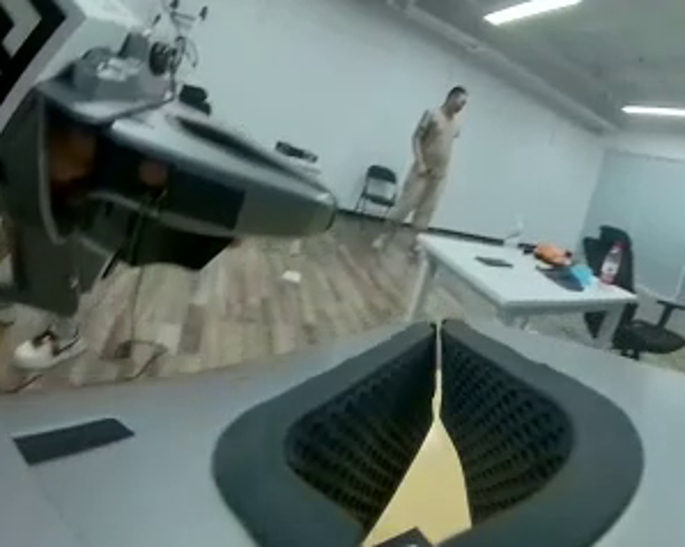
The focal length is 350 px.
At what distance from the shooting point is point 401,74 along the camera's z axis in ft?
13.454

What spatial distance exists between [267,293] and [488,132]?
4255 mm

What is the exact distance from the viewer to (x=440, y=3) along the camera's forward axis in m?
3.289

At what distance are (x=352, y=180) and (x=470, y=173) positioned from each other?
188.9cm

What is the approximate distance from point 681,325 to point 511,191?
334.1 cm

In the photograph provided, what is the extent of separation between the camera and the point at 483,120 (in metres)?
4.649

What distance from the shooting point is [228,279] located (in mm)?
2383

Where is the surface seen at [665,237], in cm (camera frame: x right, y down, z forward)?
(528.8, -18.2, 428.9)

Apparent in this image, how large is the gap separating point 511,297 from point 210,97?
154.85 inches

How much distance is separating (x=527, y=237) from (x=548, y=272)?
198.72 inches

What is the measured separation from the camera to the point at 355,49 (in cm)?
382.2

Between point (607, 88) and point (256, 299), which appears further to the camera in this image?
point (607, 88)

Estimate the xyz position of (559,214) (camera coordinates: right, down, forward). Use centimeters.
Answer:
(412.5, -91.9, 578.7)

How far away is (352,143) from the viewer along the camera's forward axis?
4376 mm

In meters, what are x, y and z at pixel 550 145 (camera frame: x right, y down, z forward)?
(3.663, -2.111, 5.111)

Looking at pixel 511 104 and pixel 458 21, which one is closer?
pixel 458 21

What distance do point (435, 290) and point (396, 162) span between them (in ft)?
7.540

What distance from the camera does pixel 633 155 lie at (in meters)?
4.736

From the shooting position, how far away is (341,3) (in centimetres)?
350.5

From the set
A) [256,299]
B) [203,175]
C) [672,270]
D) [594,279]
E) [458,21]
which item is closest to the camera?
[203,175]

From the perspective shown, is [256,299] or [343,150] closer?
[256,299]

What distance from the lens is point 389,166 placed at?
182.75 inches

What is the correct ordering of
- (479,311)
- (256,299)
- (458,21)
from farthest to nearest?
(458,21) > (479,311) > (256,299)
